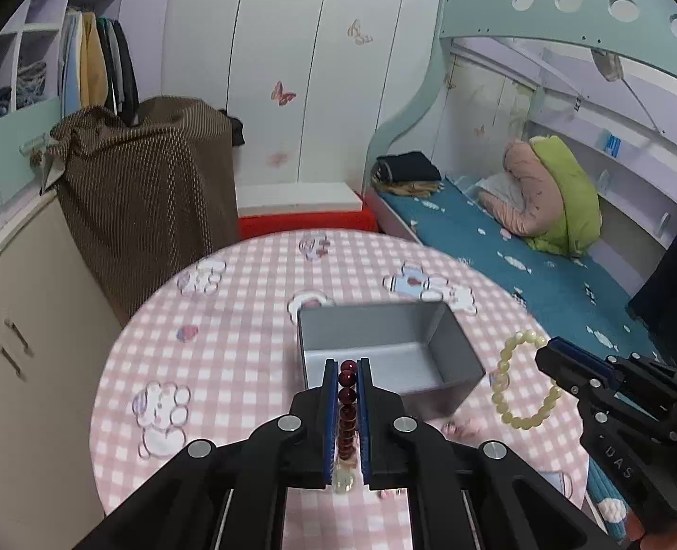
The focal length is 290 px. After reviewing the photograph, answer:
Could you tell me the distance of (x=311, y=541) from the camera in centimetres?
14.5

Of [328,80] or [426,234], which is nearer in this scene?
[426,234]

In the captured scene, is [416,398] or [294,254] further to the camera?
[294,254]

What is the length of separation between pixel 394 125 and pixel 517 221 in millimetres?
842

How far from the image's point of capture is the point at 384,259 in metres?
0.443

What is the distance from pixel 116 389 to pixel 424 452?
11.99 inches

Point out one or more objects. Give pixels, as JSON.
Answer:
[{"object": "pale yellow bead bracelet", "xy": [522, 379]}]

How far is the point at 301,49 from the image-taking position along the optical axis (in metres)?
1.110

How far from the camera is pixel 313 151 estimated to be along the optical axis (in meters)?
1.487

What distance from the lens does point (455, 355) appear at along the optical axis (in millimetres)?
252

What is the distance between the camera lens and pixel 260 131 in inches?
52.57

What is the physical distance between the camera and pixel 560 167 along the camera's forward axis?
3.558 feet

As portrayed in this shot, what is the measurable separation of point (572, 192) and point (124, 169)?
178.9 cm

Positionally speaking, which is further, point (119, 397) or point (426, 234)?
point (426, 234)

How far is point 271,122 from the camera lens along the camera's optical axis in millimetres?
1325

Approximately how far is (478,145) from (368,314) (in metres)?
1.868

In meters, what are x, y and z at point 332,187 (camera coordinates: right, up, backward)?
(-0.034, 0.476, -1.543)

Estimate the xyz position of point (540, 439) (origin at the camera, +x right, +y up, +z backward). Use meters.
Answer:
(0.211, -0.169, -0.212)
